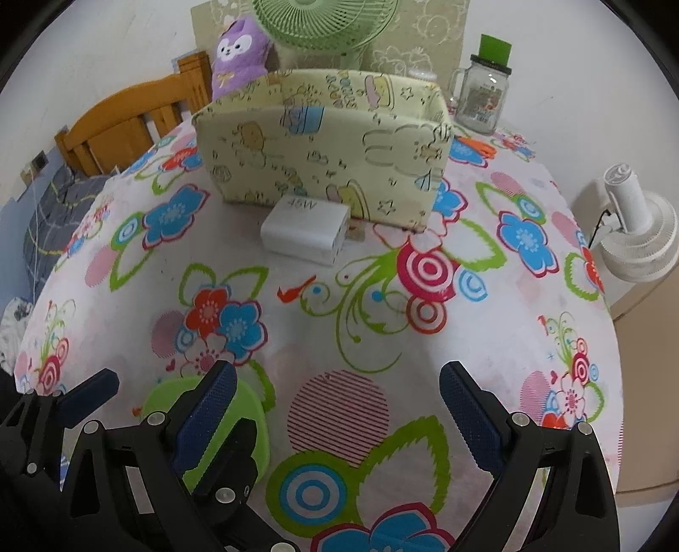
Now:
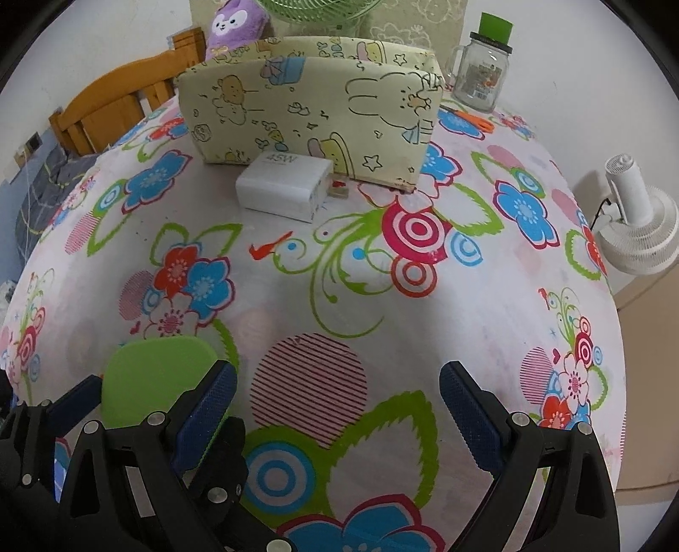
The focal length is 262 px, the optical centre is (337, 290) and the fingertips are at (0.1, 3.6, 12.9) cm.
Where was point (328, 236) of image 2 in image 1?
[349, 280]
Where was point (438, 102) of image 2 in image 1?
[448, 149]
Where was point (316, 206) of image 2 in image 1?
[337, 250]
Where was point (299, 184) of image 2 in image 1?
[322, 232]
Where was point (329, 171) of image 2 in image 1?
[347, 217]
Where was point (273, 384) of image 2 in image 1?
[307, 416]
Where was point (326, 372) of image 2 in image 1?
[353, 403]
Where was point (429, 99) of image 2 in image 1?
[440, 149]
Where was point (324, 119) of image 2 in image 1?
[342, 168]
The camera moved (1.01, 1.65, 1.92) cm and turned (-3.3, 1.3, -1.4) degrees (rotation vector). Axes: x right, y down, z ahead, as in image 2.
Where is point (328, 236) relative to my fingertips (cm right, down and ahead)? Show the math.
Match in image 1: (349, 280)
Lens distortion: small
With the camera's turn undone = (349, 280) rotated by (3.3, -1.3, 1.4) degrees = (344, 265)
Shift in y = 265 - 236 = 29 px
Pixels from centre = 265 - 290 = -25 px
Depth = (focal length · move down - pixels from centre · move ahead) / shift = (262 · 1.65 - (-25) · 1.92) / 29 = (432.3 - (-48)) / 29 = 480.3 / 29 = 16.6 cm
Right of the camera = (x - centre x) · depth / focal length = (328 - 337) · 16.6 / 262 = -0.6 cm
Down from the camera = (y - centre y) · depth / focal length = (236 - 290) · 16.6 / 262 = -3.4 cm
Offset = (right, down, depth) - fingertips = (-0.6, -3.4, 16.6) - (0.1, 3.6, 12.9) = (-0.7, -7.0, 3.7) cm
If I closed now, would that point be between the fingertips? no
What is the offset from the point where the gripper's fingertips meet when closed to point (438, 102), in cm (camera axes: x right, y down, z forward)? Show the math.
Match in image 1: (448, 149)
Lens distortion: too large to triangulate
Depth ≈ 11.7 cm
Right of the camera ≈ 6.0 cm
Down from the camera ≈ -11.2 cm
Offset = (right, down, depth) - fingertips = (6.0, -11.2, 11.7) - (0.1, 3.6, 12.9) = (5.9, -14.8, -1.2) cm
If I closed now, would that point be between the fingertips? no
